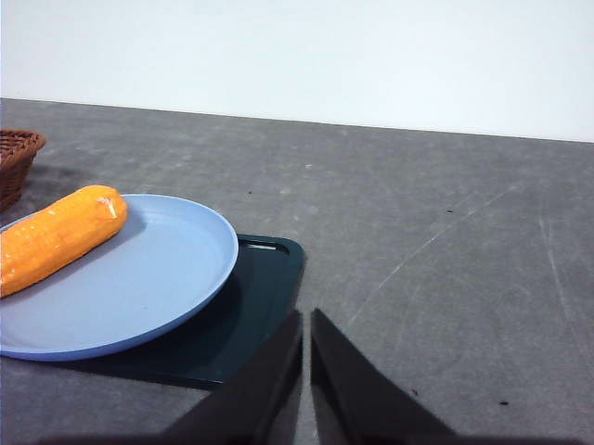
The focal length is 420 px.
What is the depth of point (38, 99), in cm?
77.1
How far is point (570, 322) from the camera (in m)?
0.313
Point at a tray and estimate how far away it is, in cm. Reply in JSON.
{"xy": [202, 351], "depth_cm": 27.5}
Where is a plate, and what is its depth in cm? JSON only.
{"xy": [143, 282], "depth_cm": 32.3}
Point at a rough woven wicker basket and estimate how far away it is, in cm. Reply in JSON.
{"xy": [19, 144], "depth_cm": 44.4}
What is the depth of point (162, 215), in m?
0.393
